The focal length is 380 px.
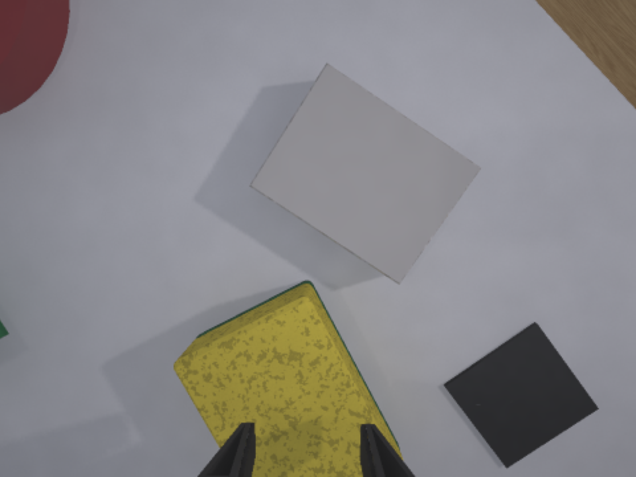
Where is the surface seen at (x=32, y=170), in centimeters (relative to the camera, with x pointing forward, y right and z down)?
(17.6, -13.3, -3.2)

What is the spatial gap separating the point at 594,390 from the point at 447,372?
0.231 ft

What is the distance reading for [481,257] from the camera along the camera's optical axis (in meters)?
0.179

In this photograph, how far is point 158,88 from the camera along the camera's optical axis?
17.2 cm

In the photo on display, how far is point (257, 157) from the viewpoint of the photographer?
6.89 inches

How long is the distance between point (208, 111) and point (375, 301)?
116mm

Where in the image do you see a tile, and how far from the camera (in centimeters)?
[521,395], 18.4 centimeters

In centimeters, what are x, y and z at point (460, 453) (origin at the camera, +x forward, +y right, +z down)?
(19.0, 7.0, 10.6)

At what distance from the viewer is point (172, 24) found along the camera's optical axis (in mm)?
169

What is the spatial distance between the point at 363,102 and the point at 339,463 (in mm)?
144

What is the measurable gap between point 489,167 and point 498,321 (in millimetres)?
72

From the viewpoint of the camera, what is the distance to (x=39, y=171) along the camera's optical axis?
177 mm

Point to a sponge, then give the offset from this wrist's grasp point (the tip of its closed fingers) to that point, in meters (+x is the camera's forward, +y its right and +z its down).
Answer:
(284, 387), offset (0.013, -0.010, -0.014)

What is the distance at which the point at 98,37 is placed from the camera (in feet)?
0.556

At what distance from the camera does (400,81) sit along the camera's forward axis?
17.1 cm

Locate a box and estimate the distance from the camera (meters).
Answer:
(363, 174), 0.153 meters

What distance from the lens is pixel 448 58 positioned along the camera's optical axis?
169 mm
